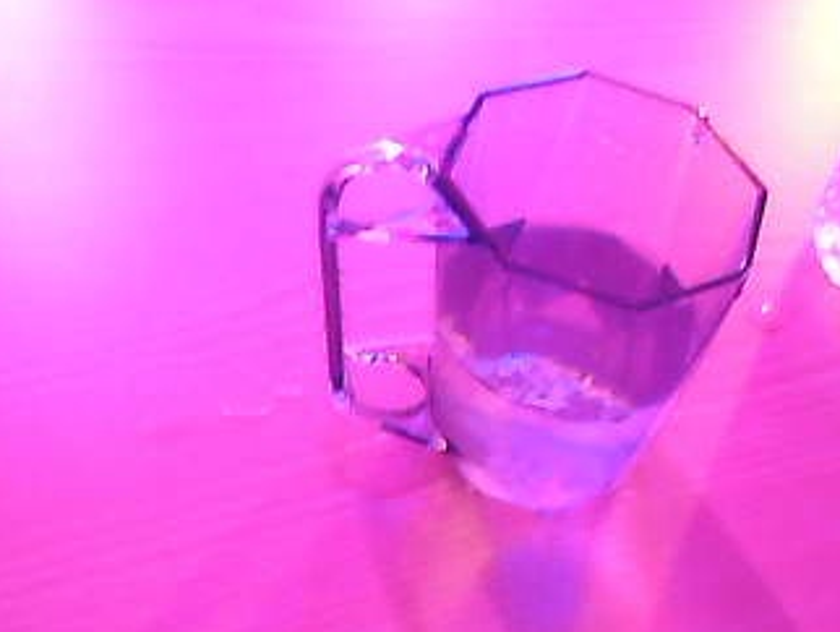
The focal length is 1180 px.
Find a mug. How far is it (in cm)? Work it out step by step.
Position in the image: (580, 231)
Endpoints: (410, 438), (626, 84)
Size in the image = √((626 − 410)² + (438 − 84)²) = 415 px
True size ≈ 11.5 cm
Depth = focal length × true size ÷ size in the image = 1180 × 11.5 ÷ 415 = 32.7 cm
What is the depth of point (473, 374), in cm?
30.4
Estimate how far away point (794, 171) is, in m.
0.474
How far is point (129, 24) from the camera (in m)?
0.445
